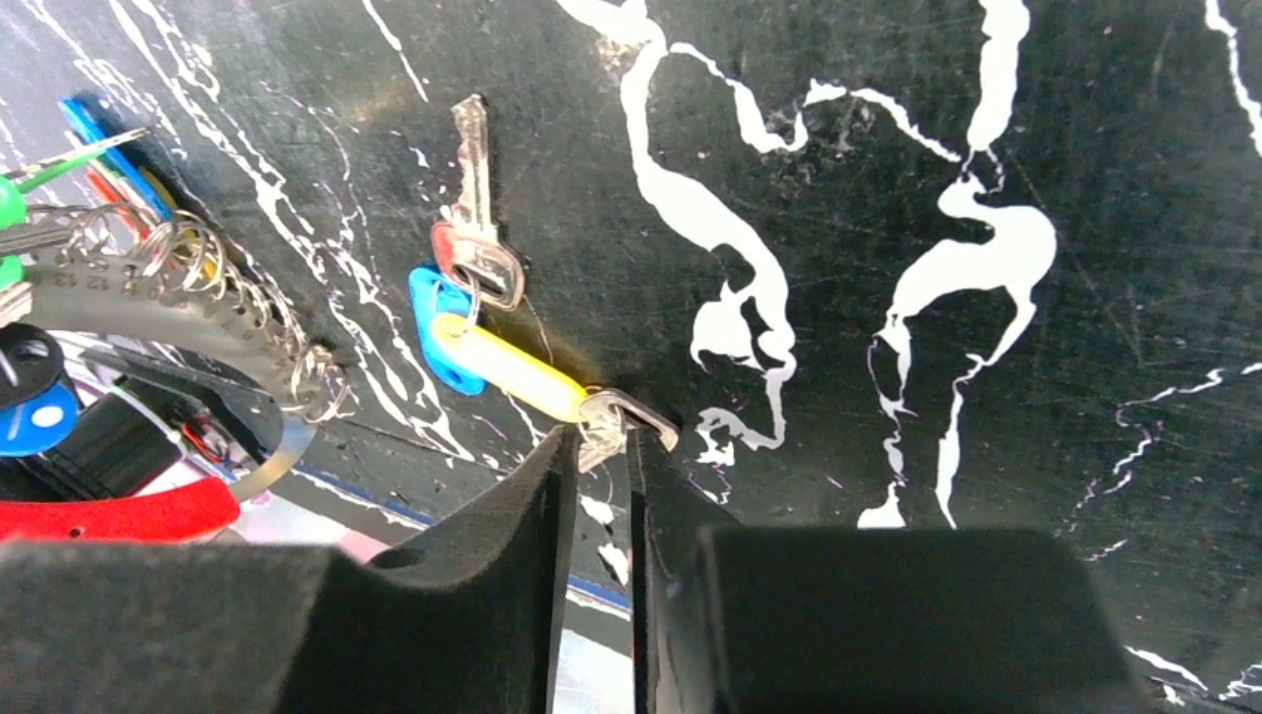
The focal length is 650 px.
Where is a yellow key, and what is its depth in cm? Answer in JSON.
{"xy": [488, 357], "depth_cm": 17.0}
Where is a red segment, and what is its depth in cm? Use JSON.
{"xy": [182, 513], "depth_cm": 19.7}
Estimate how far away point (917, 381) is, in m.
0.113
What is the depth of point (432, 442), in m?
0.245
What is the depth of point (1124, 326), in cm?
8.9
